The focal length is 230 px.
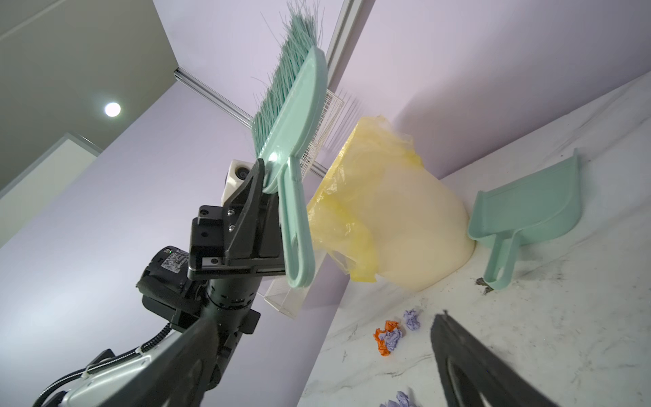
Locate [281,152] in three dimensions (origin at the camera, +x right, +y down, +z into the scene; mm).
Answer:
(-30, -32, 172)

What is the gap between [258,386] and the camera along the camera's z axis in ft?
2.360

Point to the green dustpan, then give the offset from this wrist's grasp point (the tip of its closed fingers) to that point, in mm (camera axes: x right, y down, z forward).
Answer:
(528, 211), offset (304, -31, 240)

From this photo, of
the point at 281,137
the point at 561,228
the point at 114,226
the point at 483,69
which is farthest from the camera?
the point at 114,226

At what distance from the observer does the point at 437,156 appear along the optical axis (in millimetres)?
589

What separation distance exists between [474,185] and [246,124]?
77.1 centimetres

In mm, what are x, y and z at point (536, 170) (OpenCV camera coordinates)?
(338, -39, 357)

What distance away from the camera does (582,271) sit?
24.2 centimetres

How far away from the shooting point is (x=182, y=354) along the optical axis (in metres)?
0.074

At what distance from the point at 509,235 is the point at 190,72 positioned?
1.057 m

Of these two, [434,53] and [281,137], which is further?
[434,53]

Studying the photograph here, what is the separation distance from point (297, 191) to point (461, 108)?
1.561ft

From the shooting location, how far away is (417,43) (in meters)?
0.418

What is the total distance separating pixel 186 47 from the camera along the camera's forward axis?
0.760 m

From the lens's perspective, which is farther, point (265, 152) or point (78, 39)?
point (78, 39)

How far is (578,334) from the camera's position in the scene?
220mm

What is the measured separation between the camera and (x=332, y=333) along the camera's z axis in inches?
27.90

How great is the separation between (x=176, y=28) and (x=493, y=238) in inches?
37.89
